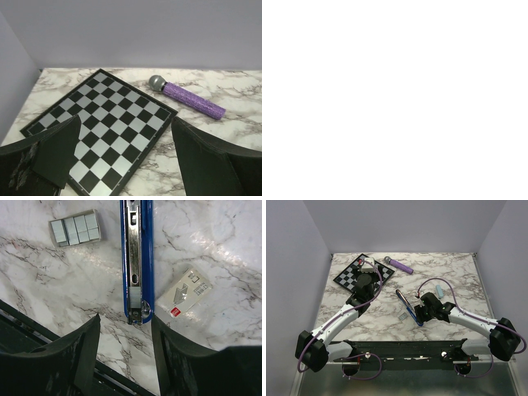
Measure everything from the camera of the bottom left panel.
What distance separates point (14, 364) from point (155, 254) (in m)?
0.16

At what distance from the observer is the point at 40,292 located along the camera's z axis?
22.1 cm

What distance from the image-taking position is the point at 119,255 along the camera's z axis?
0.18m

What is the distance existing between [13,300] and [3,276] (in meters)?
0.04

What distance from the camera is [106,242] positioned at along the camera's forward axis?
0.596 ft

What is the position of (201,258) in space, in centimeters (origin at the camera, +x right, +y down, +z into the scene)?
(7.3, -4.3, 16.8)

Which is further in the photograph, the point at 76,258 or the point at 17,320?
the point at 17,320

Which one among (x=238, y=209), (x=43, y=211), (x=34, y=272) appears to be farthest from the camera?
(x=34, y=272)

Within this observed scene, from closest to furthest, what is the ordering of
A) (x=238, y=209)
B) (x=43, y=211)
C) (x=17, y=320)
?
(x=238, y=209) → (x=43, y=211) → (x=17, y=320)

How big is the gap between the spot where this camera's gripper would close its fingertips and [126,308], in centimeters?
2.7

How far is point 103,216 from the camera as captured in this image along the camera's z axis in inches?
6.83

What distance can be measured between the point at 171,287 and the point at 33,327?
0.704 feet

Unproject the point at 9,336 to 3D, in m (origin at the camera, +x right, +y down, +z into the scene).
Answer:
(-0.197, 0.060, 0.255)

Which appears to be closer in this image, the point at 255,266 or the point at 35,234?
the point at 255,266

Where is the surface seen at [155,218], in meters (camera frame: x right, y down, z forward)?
(0.024, -0.083, 0.165)

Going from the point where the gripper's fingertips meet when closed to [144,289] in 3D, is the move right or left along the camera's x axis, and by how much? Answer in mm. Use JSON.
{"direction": "right", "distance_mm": 20}

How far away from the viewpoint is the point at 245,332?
0.18 m

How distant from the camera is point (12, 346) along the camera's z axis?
0.26 meters

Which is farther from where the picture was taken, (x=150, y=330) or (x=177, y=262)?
(x=150, y=330)

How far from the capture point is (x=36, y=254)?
20.3 cm

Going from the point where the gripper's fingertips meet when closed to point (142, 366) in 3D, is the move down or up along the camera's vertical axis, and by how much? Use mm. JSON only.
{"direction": "down", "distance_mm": 76}

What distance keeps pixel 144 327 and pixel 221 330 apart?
0.09 metres

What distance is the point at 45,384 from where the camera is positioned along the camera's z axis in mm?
60

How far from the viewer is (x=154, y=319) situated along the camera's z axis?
136 millimetres

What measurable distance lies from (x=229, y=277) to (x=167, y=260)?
0.07m

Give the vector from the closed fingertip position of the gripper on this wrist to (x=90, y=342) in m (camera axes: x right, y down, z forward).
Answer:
(-0.024, 0.012, -0.034)

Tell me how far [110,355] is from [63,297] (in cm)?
10.6
